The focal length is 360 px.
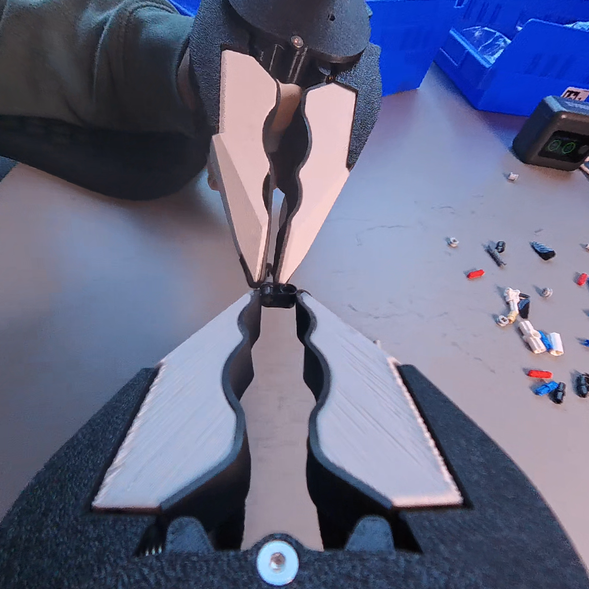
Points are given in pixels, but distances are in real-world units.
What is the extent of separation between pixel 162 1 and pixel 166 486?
32.6cm

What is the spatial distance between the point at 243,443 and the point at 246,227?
102 millimetres

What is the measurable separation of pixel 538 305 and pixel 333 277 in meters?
0.169

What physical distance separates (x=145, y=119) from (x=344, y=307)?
0.210 m

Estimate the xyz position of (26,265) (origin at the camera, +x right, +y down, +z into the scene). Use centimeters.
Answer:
(-17.0, -1.7, 22.3)

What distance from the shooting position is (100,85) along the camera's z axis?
274 mm

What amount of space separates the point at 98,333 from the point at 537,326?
30.7 centimetres

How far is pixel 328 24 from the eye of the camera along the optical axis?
0.608 ft

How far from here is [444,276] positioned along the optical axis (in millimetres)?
297

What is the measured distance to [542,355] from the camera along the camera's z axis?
0.853 feet

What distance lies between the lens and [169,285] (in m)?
0.236

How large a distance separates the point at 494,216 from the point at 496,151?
146mm

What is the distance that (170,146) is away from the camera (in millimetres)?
308

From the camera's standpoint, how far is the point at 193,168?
314mm

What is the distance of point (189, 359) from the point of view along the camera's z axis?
95mm

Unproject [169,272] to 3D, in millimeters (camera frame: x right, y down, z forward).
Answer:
(-85, -13, 242)

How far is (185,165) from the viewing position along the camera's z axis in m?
0.307

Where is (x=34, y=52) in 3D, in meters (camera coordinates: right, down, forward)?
(-0.183, -0.166, 0.265)
